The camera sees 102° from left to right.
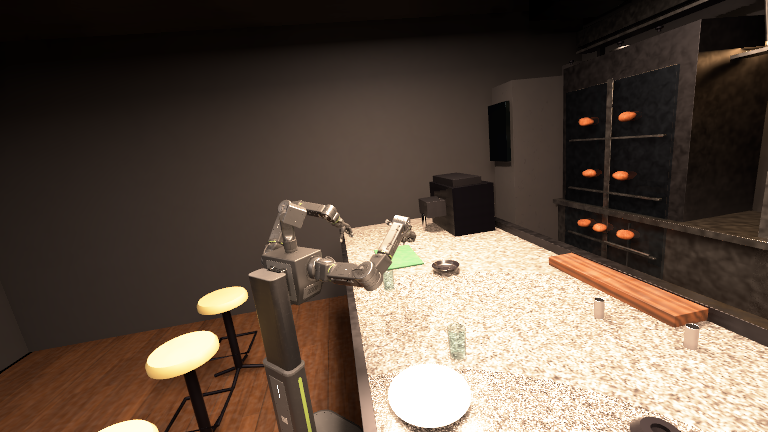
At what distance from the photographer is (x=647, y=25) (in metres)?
2.677

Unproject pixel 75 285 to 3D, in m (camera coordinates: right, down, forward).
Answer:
(-3.568, 0.804, 3.607)

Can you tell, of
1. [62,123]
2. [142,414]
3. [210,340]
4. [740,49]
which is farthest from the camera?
[62,123]

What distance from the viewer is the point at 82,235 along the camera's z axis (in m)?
3.520

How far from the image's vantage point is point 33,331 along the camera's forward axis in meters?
3.626

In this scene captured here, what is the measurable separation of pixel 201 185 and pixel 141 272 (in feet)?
4.181

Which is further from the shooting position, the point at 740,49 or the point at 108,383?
the point at 108,383

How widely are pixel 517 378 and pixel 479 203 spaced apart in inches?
67.28

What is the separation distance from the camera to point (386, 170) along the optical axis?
395.1cm

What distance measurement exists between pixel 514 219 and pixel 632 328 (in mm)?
2537

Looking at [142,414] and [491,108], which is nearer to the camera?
[142,414]

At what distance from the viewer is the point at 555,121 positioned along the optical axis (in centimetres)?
347.6

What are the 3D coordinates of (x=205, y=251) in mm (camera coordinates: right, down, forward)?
(-2160, 430, 3774)

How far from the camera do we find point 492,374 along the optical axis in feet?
3.461

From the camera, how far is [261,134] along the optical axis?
3.628m

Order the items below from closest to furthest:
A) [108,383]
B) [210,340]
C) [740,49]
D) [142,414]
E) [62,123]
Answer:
1. [210,340]
2. [740,49]
3. [142,414]
4. [108,383]
5. [62,123]

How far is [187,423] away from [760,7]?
17.262 ft

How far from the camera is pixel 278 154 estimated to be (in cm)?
370.1

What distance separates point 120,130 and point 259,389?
3093 mm

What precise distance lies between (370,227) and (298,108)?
1668 mm

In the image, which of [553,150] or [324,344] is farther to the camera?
[553,150]

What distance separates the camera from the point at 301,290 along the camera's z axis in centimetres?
146.6

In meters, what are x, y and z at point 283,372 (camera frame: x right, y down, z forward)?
(-0.474, 0.738, 1.470)
